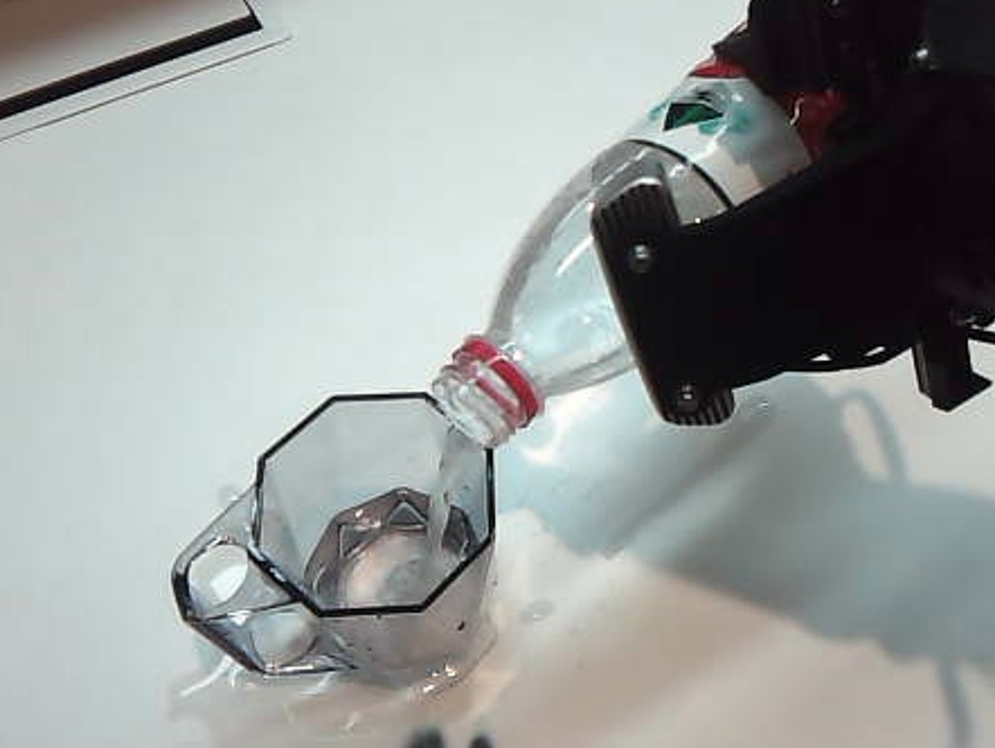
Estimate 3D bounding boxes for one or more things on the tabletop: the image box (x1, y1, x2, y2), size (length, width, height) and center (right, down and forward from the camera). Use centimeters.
- clear plastic cup: [171, 394, 495, 680], [9.8, 7.8, 10.4], [-5.0, 6.6, 37.6] cm

